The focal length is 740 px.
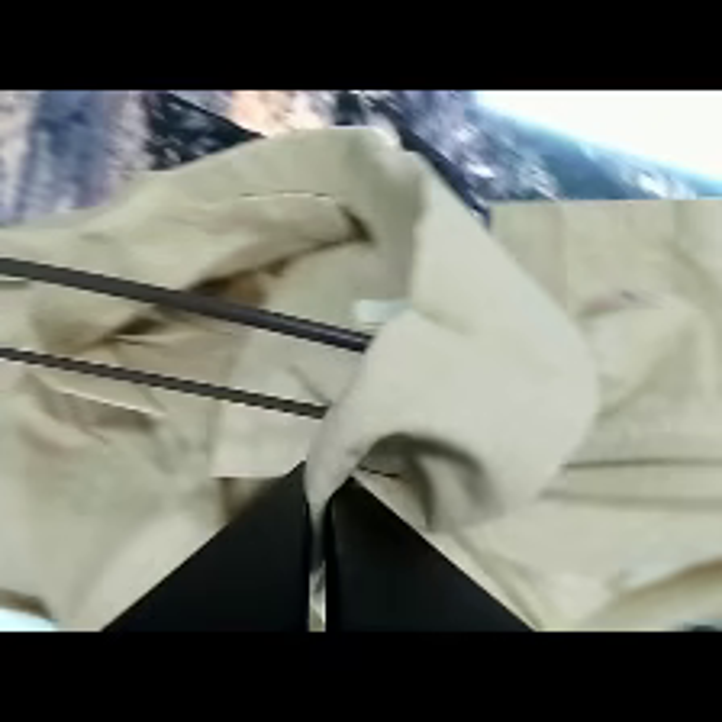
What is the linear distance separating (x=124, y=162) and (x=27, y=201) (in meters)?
0.070

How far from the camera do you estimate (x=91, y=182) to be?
0.484m

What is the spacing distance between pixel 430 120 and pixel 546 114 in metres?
0.067

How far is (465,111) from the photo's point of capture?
44.3cm

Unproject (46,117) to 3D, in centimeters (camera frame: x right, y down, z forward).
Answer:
(-17.6, -18.7, 49.0)

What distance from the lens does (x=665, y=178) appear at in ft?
1.378

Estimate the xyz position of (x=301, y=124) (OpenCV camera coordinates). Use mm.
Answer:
(-7, -172, 460)

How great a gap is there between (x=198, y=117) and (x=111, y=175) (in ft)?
0.224

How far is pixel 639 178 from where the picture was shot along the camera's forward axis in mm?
423

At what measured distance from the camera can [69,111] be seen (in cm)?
48.7

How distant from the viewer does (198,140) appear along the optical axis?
0.471 meters

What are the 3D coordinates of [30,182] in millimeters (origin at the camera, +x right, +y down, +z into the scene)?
(-187, -145, 490)

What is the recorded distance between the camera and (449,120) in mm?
444

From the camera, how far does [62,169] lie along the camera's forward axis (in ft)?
1.599

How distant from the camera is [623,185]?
1.394 ft
